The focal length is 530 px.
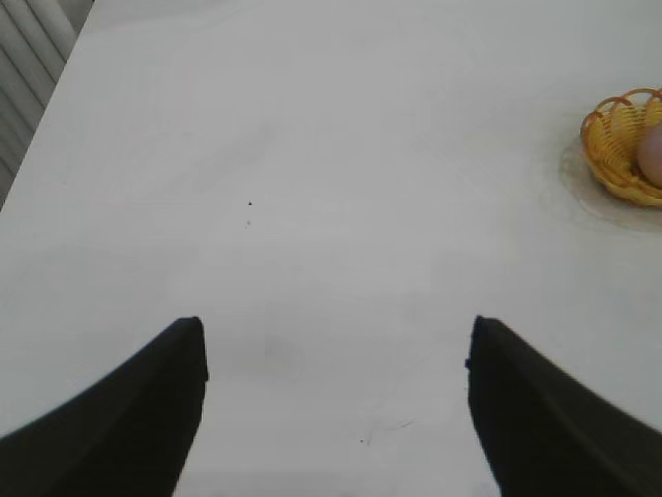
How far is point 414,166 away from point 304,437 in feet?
0.787

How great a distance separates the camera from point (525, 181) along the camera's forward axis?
443 millimetres

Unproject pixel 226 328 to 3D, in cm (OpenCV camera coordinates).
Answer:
(-7.8, 6.5, 37.3)

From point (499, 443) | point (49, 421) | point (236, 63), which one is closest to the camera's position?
point (49, 421)

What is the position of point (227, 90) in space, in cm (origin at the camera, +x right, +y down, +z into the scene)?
(-10.9, -14.2, 52.7)

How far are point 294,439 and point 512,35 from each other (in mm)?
459

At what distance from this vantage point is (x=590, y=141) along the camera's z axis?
0.422 m

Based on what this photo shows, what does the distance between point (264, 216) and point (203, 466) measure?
0.621 ft

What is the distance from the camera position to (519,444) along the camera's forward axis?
0.319 ft

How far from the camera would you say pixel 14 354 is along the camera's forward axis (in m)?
0.369

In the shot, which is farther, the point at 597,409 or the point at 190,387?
the point at 190,387

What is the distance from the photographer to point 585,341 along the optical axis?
35.7 centimetres

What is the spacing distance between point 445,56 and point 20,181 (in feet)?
1.363

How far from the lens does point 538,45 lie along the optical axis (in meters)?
0.552

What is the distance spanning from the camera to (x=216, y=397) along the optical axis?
1.133ft

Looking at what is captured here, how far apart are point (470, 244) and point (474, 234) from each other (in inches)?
0.43

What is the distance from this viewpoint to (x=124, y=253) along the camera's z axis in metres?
0.415

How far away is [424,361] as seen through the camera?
0.353 meters

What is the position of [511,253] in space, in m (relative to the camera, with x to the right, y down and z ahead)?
(0.130, 0.014, 0.401)

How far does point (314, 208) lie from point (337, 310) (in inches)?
3.73

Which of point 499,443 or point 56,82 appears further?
point 56,82

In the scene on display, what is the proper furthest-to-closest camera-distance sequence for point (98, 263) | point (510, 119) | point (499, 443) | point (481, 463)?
point (510, 119) > point (98, 263) > point (481, 463) > point (499, 443)
